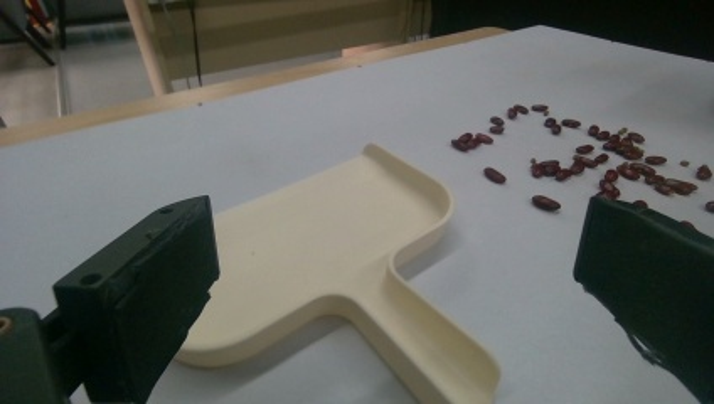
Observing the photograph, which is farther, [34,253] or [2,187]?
[2,187]

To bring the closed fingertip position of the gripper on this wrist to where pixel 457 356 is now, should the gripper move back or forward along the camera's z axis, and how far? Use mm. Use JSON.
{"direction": "forward", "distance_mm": 40}

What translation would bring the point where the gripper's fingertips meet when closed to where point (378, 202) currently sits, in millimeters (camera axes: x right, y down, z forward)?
(4, -2, 126)

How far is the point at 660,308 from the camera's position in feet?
0.23

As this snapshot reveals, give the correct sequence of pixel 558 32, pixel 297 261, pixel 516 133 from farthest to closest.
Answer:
pixel 558 32, pixel 516 133, pixel 297 261

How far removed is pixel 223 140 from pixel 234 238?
127mm

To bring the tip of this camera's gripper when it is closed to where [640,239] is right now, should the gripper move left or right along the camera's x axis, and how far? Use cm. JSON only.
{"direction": "right", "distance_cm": 4.9}

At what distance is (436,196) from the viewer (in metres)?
0.23

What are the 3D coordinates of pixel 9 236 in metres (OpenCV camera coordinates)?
(-0.205, 0.020, 0.214)

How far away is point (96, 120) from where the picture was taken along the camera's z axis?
36.9cm

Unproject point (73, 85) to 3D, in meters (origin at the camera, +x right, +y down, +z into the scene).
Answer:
(-1.772, -0.732, 2.262)

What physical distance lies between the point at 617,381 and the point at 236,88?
433 millimetres

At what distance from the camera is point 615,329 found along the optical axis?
0.17m

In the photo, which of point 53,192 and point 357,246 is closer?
point 357,246

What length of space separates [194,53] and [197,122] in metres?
1.23

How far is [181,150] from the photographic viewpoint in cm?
29.3

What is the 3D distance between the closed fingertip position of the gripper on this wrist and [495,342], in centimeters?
9.6

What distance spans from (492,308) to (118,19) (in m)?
3.81

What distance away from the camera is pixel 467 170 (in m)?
0.27

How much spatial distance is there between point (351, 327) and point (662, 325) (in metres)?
0.12

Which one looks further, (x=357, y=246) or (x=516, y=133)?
(x=516, y=133)

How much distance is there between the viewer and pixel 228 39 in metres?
1.41

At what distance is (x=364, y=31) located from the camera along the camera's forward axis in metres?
1.73

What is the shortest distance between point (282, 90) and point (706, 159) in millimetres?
383

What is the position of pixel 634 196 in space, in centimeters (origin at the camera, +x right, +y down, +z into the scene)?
(19.0, -0.4, 24.9)

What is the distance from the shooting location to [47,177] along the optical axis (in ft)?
0.86

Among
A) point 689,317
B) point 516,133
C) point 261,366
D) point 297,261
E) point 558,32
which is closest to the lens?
point 689,317
